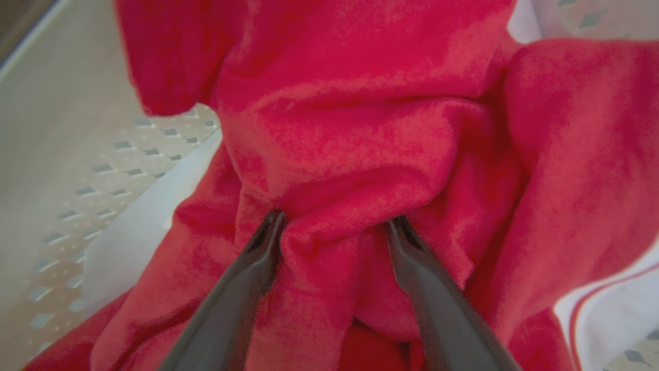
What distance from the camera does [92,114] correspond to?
8.5cm

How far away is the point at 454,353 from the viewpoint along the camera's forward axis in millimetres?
56

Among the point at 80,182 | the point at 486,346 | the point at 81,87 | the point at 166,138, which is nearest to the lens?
the point at 486,346

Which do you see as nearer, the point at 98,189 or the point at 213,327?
the point at 213,327

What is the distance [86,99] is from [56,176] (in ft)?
0.114

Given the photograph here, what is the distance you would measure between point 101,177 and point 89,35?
2.40 inches

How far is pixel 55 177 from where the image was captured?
8.9 cm

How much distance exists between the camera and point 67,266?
4.54 inches

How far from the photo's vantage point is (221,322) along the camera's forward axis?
0.060 m

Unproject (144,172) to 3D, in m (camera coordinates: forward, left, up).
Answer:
(0.122, 0.093, 0.012)

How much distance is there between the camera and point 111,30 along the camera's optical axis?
0.237 feet

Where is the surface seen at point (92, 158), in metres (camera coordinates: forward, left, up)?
(0.096, 0.095, 0.015)

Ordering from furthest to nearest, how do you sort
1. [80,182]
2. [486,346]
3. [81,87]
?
[80,182] > [81,87] > [486,346]

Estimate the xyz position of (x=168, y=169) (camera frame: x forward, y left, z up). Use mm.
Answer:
(135, 88, 15)

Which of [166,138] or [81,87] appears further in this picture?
[166,138]

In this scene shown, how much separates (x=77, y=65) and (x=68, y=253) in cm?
9.4

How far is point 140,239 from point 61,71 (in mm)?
89

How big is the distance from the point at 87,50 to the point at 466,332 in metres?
0.130

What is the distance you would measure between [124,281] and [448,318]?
0.154m

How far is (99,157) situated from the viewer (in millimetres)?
98

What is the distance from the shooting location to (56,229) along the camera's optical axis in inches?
4.05

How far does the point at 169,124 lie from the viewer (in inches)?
4.52
